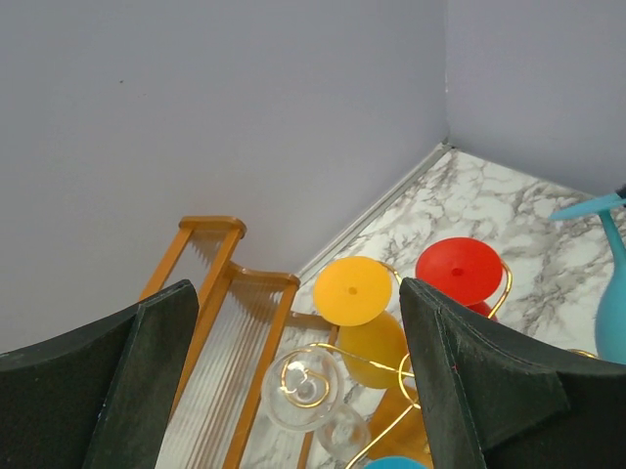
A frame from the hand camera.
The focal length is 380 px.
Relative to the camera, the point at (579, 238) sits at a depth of 71.0 cm.
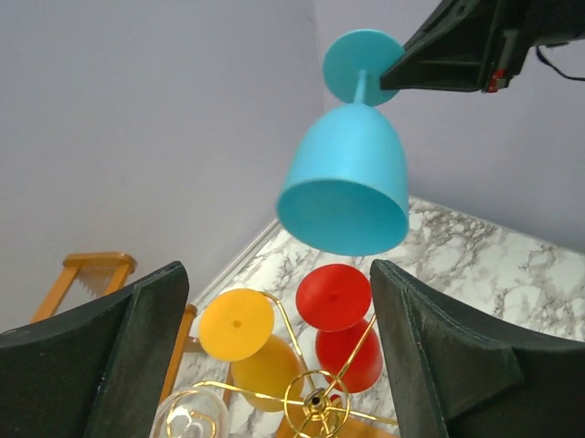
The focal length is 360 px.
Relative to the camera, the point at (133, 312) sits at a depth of 9.8 cm.
